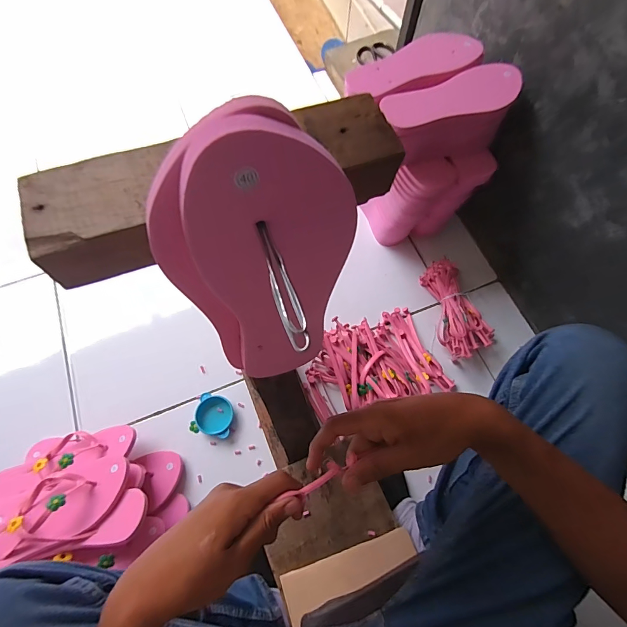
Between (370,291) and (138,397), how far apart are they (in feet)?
1.815

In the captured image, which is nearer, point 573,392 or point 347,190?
point 347,190

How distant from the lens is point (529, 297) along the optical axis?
754 millimetres

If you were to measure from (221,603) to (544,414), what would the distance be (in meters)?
0.443

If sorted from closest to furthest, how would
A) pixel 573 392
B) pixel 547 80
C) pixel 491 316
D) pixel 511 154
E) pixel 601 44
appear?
pixel 573 392, pixel 601 44, pixel 547 80, pixel 511 154, pixel 491 316

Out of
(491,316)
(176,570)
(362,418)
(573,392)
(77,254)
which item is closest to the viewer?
(77,254)

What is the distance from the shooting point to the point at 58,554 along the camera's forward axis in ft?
1.695

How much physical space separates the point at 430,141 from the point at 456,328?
34.9 centimetres

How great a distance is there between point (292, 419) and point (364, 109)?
0.418 metres

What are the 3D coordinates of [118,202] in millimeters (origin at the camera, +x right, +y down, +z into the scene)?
(-106, -60, 198)

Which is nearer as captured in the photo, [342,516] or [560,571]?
[560,571]

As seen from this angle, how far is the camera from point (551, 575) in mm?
382

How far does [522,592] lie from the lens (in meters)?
0.387

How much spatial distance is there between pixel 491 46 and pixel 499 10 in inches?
1.96

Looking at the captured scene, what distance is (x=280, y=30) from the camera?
1.159 m

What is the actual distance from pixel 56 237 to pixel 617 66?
68.3 centimetres

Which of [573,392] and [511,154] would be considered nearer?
[573,392]

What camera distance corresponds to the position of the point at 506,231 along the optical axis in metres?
0.752

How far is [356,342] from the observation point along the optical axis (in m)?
0.697

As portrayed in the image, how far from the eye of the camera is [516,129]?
65.0 centimetres

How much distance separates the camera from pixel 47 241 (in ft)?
0.620

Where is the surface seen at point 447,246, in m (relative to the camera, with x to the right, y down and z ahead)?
(0.308, -0.154, 0.840)

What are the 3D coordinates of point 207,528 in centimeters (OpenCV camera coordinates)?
(-7.8, 15.8, 26.8)
